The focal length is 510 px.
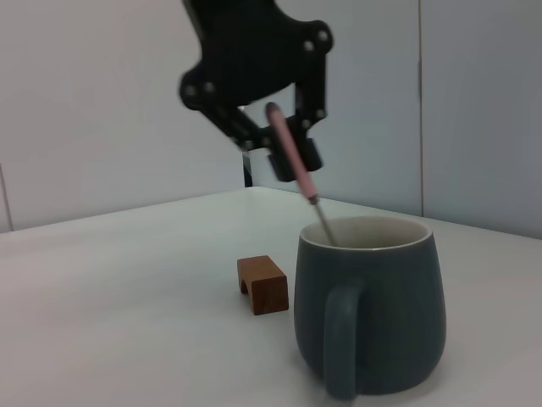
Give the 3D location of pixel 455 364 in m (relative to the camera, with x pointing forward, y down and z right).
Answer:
(0.322, 0.099, 0.111)

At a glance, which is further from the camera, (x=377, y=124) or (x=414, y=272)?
(x=377, y=124)

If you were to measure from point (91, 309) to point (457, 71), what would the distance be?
46.7cm

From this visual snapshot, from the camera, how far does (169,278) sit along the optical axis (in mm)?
516

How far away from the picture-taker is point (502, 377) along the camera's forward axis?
0.998 ft

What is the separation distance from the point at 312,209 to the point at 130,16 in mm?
432

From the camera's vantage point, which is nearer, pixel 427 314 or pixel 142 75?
pixel 427 314

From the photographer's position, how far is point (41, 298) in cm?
48.5

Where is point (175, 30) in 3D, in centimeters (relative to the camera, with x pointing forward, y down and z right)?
(89.1, -30.1, -17.4)

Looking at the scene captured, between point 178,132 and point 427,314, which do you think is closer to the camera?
point 427,314

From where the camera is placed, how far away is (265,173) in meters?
1.012

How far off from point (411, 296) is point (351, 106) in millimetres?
528

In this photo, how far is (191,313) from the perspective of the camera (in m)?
0.427

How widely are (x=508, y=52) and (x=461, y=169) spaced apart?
14.3cm

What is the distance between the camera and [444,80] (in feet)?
2.015

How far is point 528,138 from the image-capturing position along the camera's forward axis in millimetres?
546

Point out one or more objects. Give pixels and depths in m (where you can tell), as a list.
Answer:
- spoon (302, 178)
- cup (381, 289): 0.266 m

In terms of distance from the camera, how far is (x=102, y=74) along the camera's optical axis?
83.5cm
